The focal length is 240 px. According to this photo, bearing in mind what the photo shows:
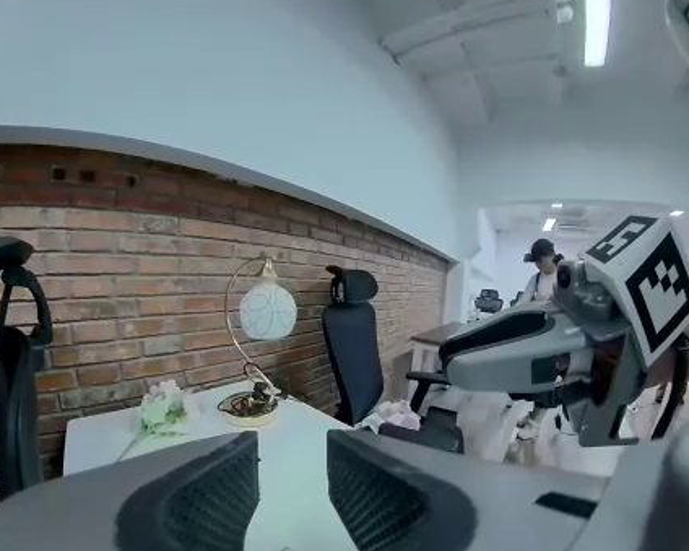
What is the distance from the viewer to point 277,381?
877 mm

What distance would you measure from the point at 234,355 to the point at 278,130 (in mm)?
759

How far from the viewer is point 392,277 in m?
1.67

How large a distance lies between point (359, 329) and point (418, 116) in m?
1.74

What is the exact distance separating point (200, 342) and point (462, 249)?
2791 mm

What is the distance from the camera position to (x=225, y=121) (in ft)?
1.90

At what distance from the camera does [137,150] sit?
43.7 centimetres

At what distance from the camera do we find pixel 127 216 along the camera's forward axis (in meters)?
0.48

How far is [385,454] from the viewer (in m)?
0.08

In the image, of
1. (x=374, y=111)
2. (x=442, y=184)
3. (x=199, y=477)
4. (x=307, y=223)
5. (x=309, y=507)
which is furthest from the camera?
(x=442, y=184)

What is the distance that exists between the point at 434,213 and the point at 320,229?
1.27 meters

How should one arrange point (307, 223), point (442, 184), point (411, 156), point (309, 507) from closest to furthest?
point (309, 507) < point (307, 223) < point (411, 156) < point (442, 184)

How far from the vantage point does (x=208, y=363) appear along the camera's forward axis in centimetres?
65.3

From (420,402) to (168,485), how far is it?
1.32 meters

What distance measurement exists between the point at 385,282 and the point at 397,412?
82.2 cm

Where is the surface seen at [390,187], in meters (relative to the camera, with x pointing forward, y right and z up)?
(1.355, 0.260, 0.481)

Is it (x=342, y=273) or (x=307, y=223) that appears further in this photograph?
(x=307, y=223)

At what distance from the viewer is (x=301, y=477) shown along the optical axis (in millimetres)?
335

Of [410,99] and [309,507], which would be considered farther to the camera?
[410,99]

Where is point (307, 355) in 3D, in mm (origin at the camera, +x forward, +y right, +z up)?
(1021, -154, -348)

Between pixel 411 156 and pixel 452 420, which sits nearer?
pixel 452 420

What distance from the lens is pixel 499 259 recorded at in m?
4.99

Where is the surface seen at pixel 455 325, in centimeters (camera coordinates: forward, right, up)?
(233.1, 109.5, -46.3)
